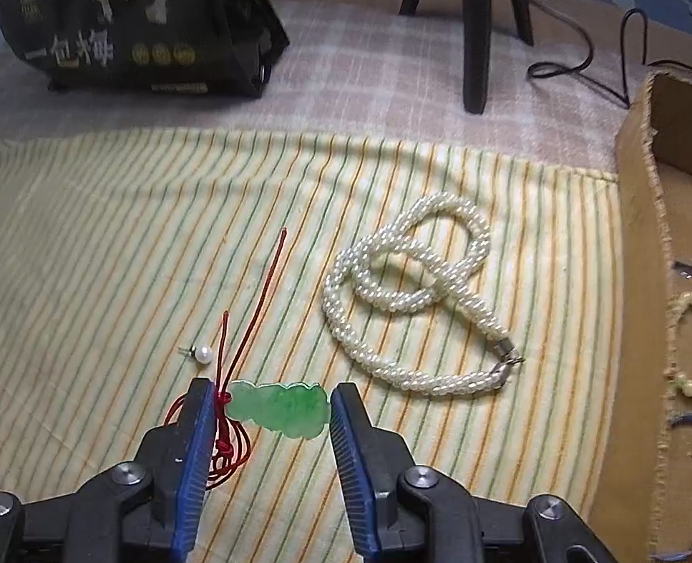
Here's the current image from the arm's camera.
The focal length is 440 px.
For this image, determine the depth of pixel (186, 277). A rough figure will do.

Approx. 21 cm

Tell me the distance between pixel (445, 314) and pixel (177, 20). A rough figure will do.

Approx. 23 cm

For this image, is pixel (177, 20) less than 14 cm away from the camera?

Nope

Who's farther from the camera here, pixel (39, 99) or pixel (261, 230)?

Pixel (39, 99)

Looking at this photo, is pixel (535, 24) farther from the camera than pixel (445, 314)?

Yep

